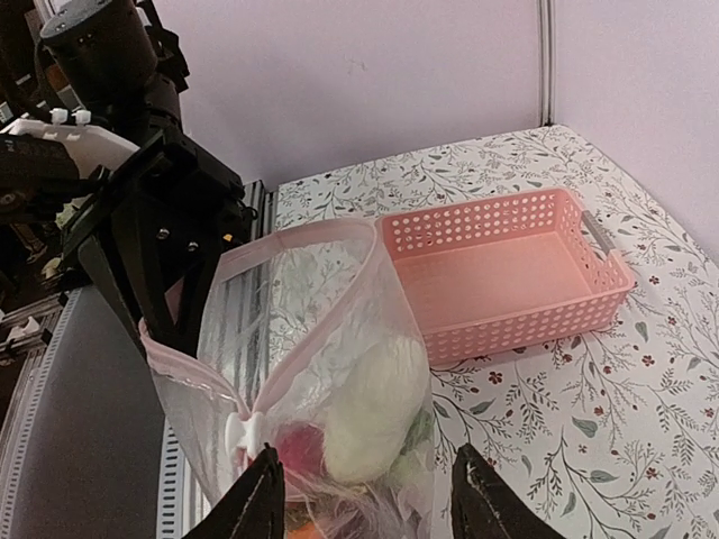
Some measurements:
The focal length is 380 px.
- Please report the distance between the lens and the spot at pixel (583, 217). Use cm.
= 45.4
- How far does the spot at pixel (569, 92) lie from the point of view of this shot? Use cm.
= 73.3
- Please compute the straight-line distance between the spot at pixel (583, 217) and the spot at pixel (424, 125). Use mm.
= 494
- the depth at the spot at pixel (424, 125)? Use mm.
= 843
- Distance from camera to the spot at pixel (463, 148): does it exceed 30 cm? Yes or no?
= yes
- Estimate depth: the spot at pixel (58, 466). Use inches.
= 16.1
